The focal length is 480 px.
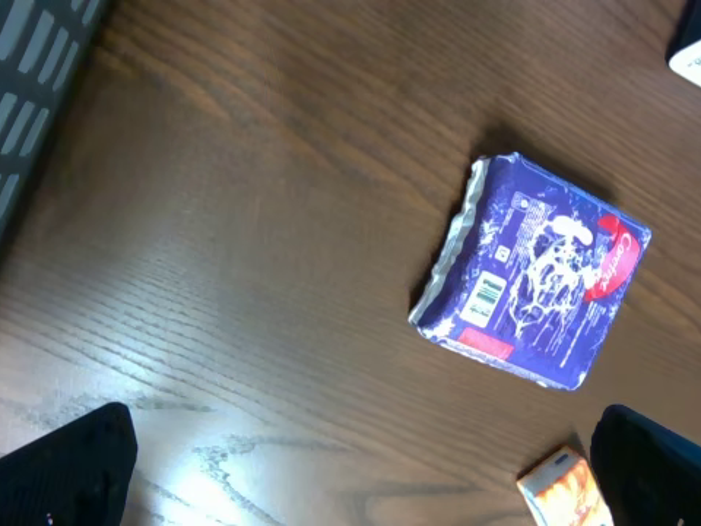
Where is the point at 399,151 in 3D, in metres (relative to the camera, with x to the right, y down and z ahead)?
(0.034, -0.077, 0.327)

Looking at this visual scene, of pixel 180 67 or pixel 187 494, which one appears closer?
pixel 180 67

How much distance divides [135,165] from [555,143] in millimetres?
294

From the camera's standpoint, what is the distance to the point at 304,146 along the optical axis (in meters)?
0.31

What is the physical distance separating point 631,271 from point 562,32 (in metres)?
0.18

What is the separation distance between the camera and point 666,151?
374 mm

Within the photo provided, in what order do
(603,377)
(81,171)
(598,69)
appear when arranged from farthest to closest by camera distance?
(603,377), (598,69), (81,171)

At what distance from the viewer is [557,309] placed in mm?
305

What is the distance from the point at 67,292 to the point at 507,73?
12.93 inches

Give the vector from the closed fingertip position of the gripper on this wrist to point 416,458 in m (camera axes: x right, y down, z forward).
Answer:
(0.050, 0.116, 0.267)

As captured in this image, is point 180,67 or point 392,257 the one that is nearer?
point 180,67

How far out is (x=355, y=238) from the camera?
1.079 ft

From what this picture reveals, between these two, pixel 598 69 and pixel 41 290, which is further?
pixel 598 69

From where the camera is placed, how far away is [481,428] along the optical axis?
371 millimetres

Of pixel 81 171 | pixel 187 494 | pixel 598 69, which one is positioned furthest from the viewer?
pixel 598 69

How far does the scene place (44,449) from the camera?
0.239ft

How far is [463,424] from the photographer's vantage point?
0.37 meters

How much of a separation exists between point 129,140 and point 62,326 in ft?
0.40

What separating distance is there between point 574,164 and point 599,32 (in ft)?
0.32

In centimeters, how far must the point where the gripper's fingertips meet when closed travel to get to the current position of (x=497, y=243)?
22.1

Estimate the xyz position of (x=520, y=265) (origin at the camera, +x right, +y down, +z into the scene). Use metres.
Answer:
(0.107, 0.001, 0.296)

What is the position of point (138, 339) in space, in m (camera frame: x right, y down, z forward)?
(-0.137, 0.049, 0.307)

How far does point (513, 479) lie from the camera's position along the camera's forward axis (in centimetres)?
38.4

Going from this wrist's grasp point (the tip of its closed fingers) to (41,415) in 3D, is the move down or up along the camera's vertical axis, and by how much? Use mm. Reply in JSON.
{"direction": "down", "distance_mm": 63}

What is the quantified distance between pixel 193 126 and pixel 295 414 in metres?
0.20

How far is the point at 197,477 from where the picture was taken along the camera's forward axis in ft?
1.07

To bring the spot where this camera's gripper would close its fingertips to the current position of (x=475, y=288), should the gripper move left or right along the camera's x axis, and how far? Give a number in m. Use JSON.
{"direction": "right", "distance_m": 0.076}
